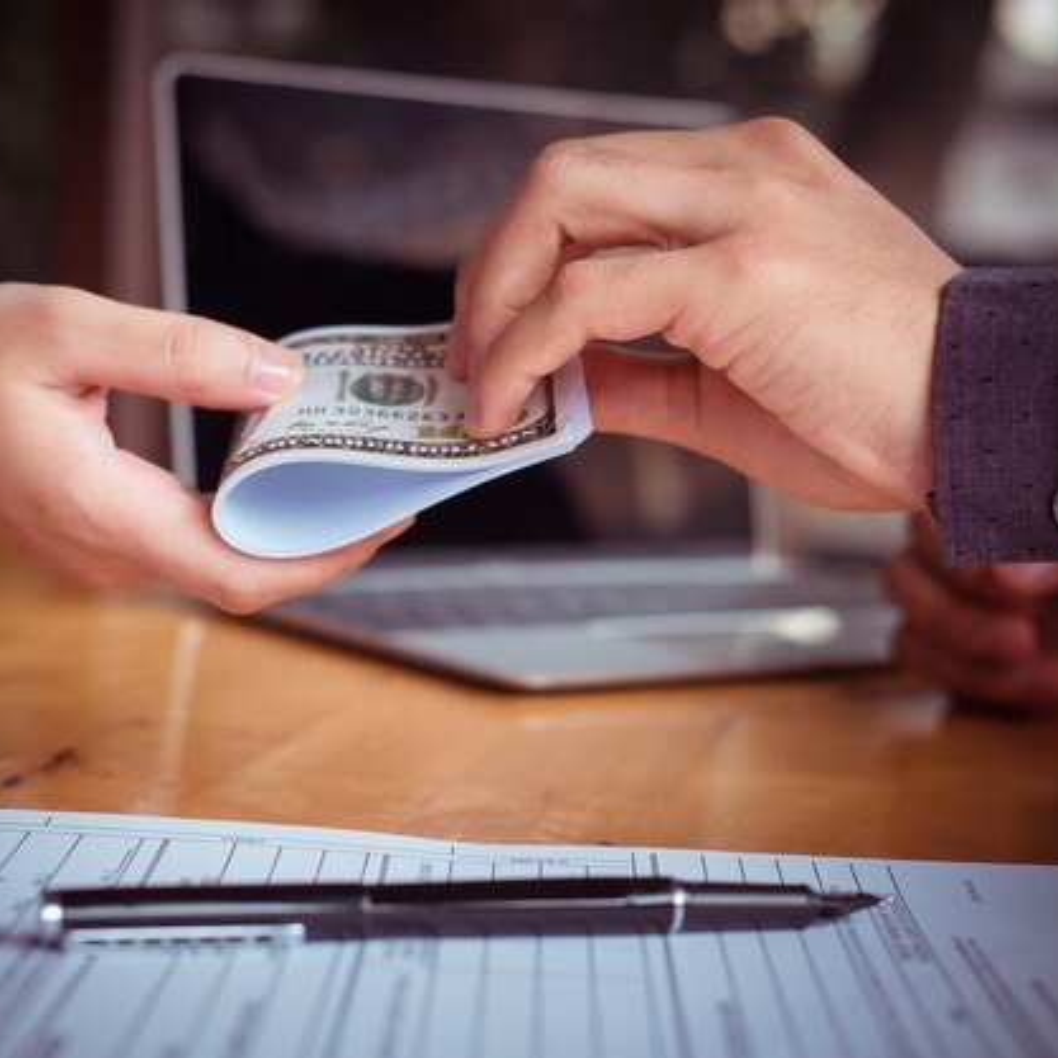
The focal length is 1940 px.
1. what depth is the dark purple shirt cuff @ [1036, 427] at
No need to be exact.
43 centimeters.
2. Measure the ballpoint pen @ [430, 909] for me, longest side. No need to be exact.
It's about 15 centimeters long.
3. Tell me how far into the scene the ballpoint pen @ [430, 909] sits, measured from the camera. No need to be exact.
It's 36 centimeters away.
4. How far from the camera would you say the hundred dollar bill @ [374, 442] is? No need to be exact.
Close to 44 centimeters.
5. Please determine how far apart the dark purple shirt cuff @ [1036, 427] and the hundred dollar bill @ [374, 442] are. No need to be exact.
It comes to 15 centimeters.
